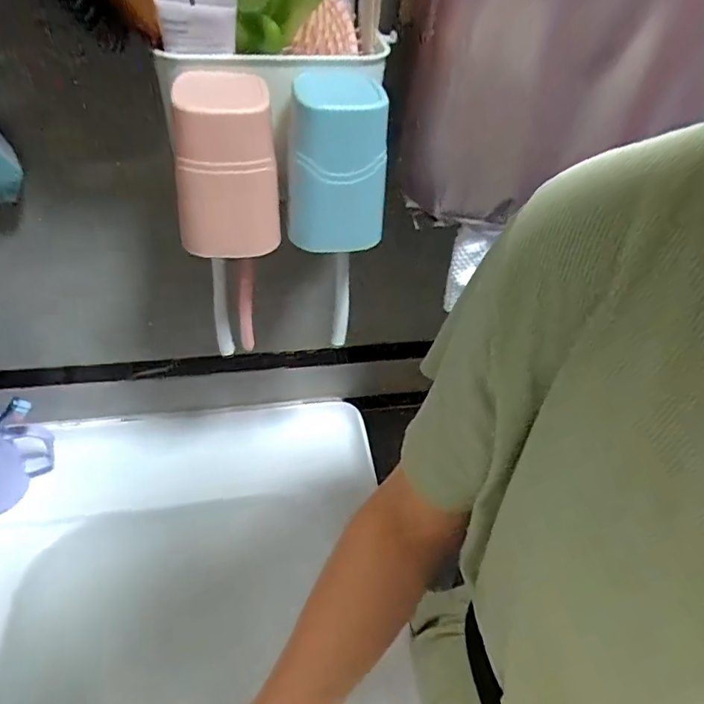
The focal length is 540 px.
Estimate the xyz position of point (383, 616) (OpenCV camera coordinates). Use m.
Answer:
(0.022, 0.183, 0.376)

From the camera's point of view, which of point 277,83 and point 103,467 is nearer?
point 277,83

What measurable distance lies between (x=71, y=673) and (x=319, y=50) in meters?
0.638

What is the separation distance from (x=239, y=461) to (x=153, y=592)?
0.559 ft

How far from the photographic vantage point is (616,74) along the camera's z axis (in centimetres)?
34.9

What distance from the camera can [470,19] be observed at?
33.3 cm

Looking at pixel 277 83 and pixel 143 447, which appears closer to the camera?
pixel 277 83

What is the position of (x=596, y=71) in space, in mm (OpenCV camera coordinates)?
(156, -179, 346)

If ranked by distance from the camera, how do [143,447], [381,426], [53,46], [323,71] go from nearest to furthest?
[53,46]
[323,71]
[143,447]
[381,426]

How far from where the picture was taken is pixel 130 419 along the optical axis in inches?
26.09

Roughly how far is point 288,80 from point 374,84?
0.056 metres

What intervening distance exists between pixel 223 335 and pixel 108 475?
0.279m

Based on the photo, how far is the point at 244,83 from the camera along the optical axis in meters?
0.340

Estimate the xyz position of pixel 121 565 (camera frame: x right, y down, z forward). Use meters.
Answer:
(-0.252, 0.233, 0.593)

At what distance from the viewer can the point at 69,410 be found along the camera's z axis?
636mm

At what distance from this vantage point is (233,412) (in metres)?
0.682

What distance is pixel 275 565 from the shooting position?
0.661 metres

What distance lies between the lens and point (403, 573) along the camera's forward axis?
1.245ft

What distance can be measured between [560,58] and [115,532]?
1.944 feet

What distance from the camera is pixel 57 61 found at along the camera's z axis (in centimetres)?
29.8

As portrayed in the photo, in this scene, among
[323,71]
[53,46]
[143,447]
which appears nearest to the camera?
[53,46]

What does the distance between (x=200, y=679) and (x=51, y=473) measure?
292 millimetres

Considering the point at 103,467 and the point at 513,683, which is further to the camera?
the point at 103,467
